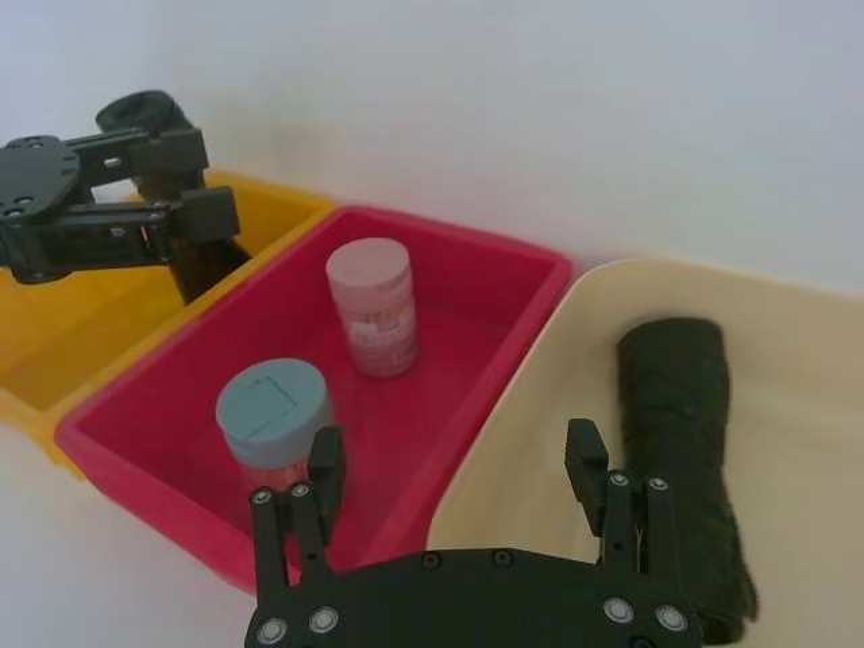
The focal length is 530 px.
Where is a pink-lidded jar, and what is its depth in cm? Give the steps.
Location: (370, 269)
Edge pixels: (363, 238), (386, 376)
Size in pixels = √((386 - 363)² + (376 - 238)²) = 140 px
Real size ≈ 8.9 cm
Depth = focal length × real size / size in pixels = 530 × 8.9 / 140 = 33.7 cm
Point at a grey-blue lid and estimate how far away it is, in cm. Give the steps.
Location: (274, 405)
Edge pixels: (224, 436), (325, 391)
Size in pixels = √((325 - 224)² + (436 - 391)²) = 111 px
Real size ≈ 4.6 cm
Depth = focal length × real size / size in pixels = 530 × 4.6 / 111 = 22.0 cm
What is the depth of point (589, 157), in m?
0.300
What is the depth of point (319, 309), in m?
0.387
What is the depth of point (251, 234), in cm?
45.5
